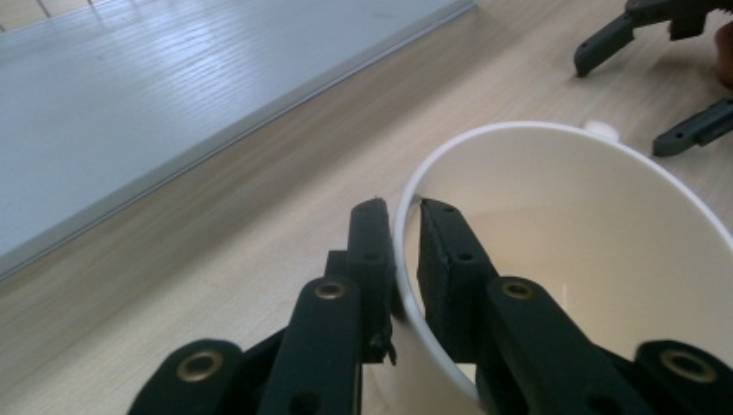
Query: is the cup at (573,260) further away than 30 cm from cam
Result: no
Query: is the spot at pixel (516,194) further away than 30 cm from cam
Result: no
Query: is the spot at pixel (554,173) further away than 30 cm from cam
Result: no
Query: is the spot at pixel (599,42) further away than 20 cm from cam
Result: yes
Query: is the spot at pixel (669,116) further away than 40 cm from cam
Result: no
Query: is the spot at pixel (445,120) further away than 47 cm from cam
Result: no
